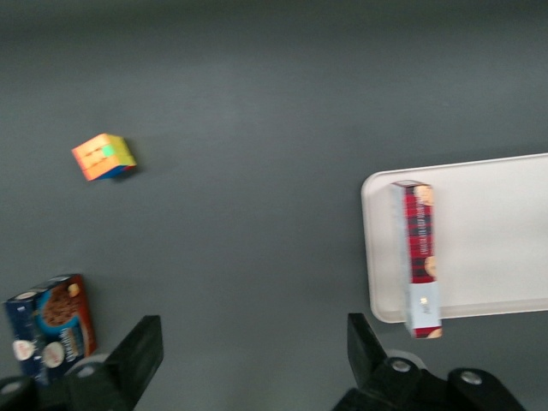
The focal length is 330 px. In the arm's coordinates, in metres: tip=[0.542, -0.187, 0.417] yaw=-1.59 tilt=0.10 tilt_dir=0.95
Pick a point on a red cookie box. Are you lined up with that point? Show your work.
Red cookie box: pixel (419, 253)
Spot straight below the gripper: (287, 213)
Offset right in the picture ≈ 0.196 m
Offset up in the picture ≈ -0.046 m
Picture right, in the arm's axes = (cos(yaw), sin(yaw)) = (cos(-1.59), sin(-1.59)) = (-0.019, -1.000)
Picture up, in the arm's axes = (-sin(yaw), cos(yaw)) = (1.000, -0.019)
Move = offset right × picture right + offset up × picture up = 0.196 × (-0.019, -1.000) + (-0.046) × (1.000, -0.019) = (-0.050, -0.195) m
New position = tip + move = (0.542, -0.187) + (-0.050, -0.195) = (0.492, -0.382) m
Distance to move = √((-0.050)² + (-0.195)²) = 0.201 m
Lined up (within 0.02 m)? 0.201 ≥ 0.02, so no
